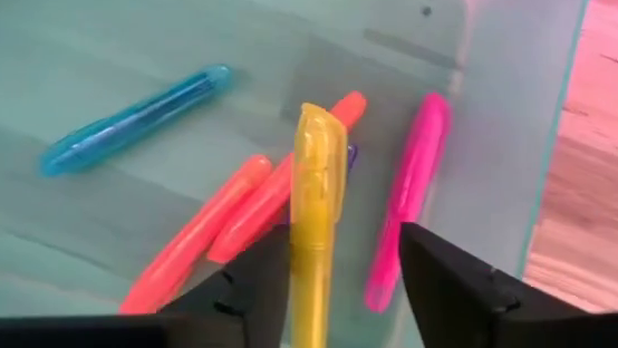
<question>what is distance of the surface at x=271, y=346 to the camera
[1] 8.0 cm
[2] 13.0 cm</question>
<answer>1</answer>
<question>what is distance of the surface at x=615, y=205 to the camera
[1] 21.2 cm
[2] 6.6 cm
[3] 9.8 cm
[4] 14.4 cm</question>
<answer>4</answer>
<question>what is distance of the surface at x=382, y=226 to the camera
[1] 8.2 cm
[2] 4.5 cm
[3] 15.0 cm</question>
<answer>3</answer>
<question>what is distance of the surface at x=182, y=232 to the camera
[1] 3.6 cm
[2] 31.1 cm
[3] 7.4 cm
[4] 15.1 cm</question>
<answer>4</answer>
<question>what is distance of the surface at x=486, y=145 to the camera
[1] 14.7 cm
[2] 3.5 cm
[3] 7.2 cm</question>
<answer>1</answer>
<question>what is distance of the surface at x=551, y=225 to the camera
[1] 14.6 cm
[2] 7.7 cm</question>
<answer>1</answer>
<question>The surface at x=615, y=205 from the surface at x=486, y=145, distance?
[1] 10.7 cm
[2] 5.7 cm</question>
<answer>2</answer>
